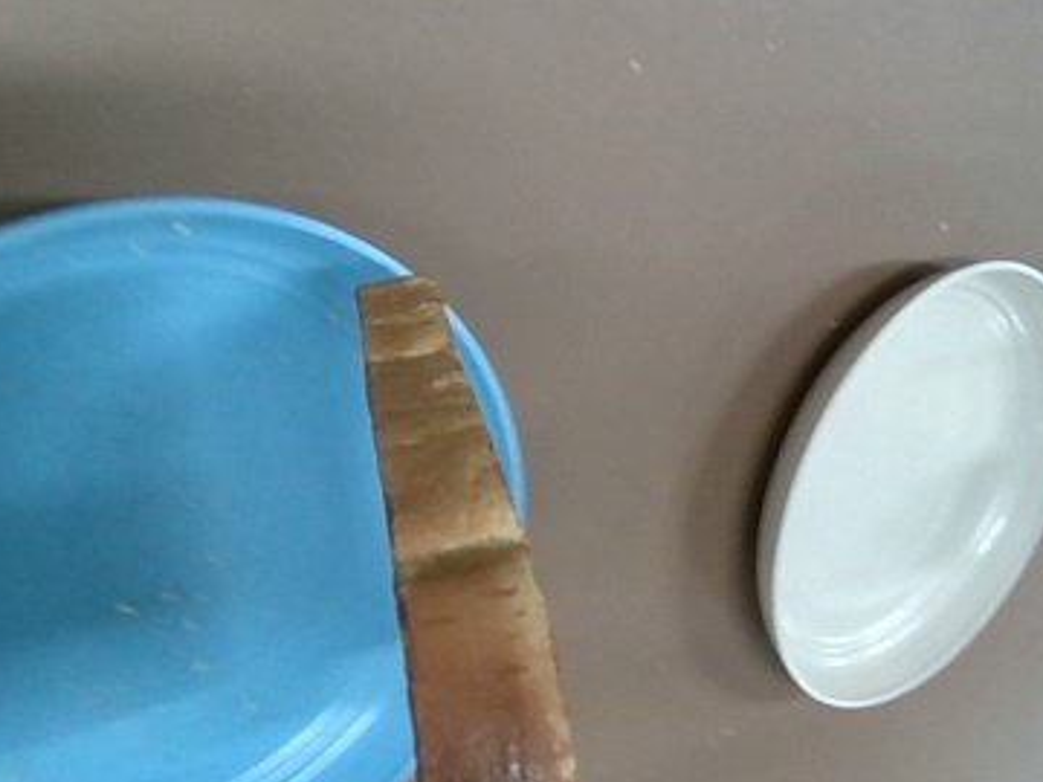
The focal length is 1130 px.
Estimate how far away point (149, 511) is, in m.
0.281
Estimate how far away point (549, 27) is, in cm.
31.1
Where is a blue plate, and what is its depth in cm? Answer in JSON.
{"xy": [24, 673], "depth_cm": 27.3}
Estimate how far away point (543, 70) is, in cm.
31.4
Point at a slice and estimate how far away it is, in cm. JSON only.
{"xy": [493, 760], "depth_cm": 12.2}
